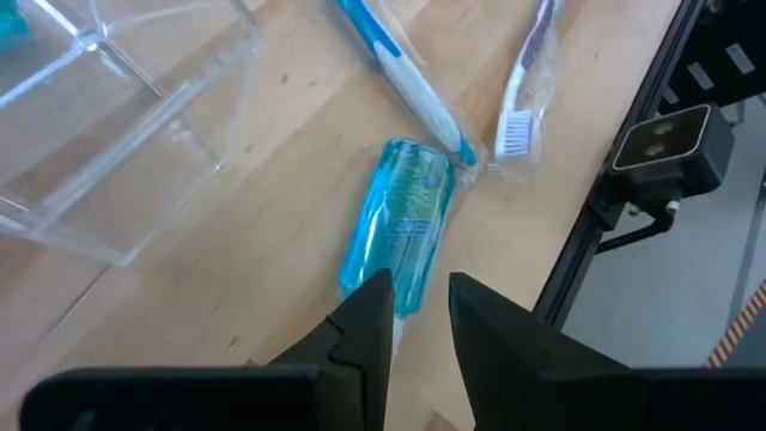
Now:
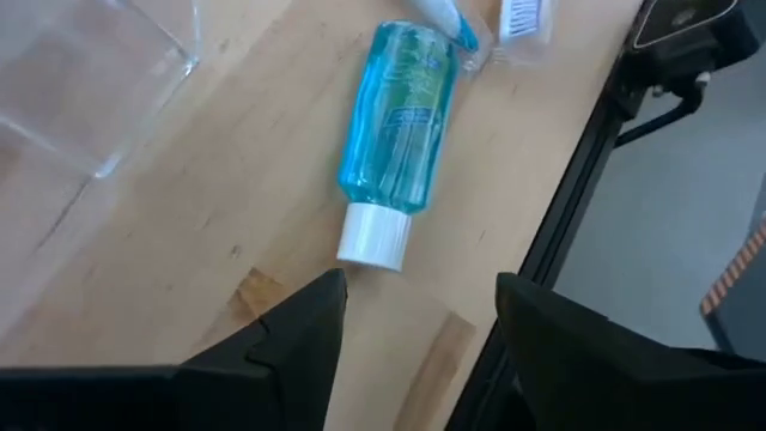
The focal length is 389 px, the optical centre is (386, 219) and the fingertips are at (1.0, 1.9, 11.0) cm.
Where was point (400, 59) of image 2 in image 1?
[403, 174]
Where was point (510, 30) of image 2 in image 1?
[504, 150]
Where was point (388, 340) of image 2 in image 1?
out of view
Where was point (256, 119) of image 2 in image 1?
[269, 215]
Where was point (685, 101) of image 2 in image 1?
[657, 221]
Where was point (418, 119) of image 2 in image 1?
[416, 230]
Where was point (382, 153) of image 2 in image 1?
[382, 260]
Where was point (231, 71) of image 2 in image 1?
[253, 170]
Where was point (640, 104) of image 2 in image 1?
[619, 218]
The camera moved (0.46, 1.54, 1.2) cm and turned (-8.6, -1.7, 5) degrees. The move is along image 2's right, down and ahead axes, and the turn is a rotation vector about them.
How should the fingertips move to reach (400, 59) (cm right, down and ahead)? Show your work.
Match in image 1: (403, 174)
Lens distortion: small
Without the rotation = (403, 174) rotated by (8.6, 1.7, -5) degrees = (409, 111)
Disparity in y = 111 - 59 = 52 px
Pixels from centre = 111 - 219 = -108 px
Depth = (focal length * move down - pixels from centre * move ahead) / disparity = (389 * 1.54 - (-108) * 1.2) / 52 = (599.06 - (-129.6)) / 52 = 728.66 / 52 = 14.0 cm
Right of the camera = (x - centre x) * depth / focal length = (400 - 386) * 14.0 / 389 = 0.5 cm
Down from the camera = (y - centre y) * depth / focal length = (59 - 219) * 14.0 / 389 = -5.8 cm
From the fingertips = (right, down, depth) - fingertips = (0.5, -5.8, 14.0) - (1.0, 1.9, 11.0) = (-0.5, -7.7, 3.0) cm
Between the fingers? no
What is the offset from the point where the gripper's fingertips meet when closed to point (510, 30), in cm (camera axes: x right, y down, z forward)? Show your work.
Match in image 1: (504, 150)
Lens distortion: small
Without the rotation = (504, 150) rotated by (8.6, 1.7, -5) degrees = (512, 75)
Disparity in y = 75 - 30 = 45 px
Pixels from centre = 75 - 219 = -144 px
Depth = (focal length * move down - pixels from centre * move ahead) / disparity = (389 * 1.54 - (-144) * 1.2) / 45 = (599.06 - (-172.8)) / 45 = 771.86 / 45 = 17.2 cm
Right of the camera = (x - centre x) * depth / focal length = (510 - 386) * 17.2 / 389 = 5.5 cm
Down from the camera = (y - centre y) * depth / focal length = (30 - 219) * 17.2 / 389 = -8.4 cm
From the fingertips = (right, down, depth) - fingertips = (5.5, -8.4, 17.2) - (1.0, 1.9, 11.0) = (4.5, -10.3, 6.2) cm
Between the fingers? no
